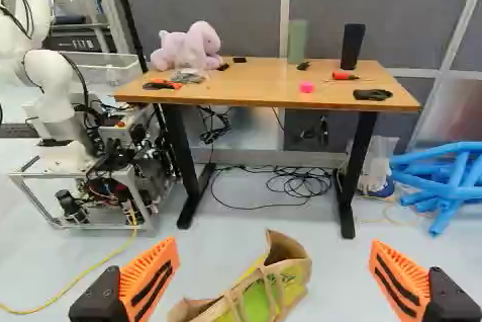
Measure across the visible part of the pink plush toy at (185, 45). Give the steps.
Actual size ≈ 24.4 cm
Edge pixels: (160, 46), (219, 45)
Size in pixels = √((219 - 160)² + (46 - 45)²) = 59 px
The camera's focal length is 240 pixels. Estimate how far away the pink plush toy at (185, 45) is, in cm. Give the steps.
Distance = focal length × actual size / size in pixels = 240 × 24.4 / 59 = 99.3 cm
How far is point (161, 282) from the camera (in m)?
0.153
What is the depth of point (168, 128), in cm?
106.5
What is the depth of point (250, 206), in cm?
142.4
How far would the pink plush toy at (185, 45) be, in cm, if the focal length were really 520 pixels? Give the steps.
Distance = focal length × actual size / size in pixels = 520 × 24.4 / 59 = 215.1 cm
